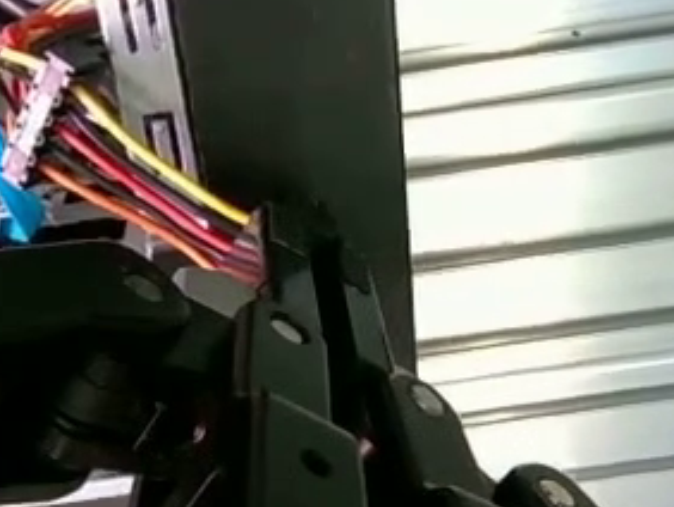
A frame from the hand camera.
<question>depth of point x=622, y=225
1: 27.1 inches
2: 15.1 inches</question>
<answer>2</answer>
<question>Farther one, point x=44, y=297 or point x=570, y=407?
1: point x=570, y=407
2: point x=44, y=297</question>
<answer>1</answer>
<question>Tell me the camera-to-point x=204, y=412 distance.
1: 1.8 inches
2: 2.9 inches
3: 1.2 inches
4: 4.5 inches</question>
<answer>4</answer>
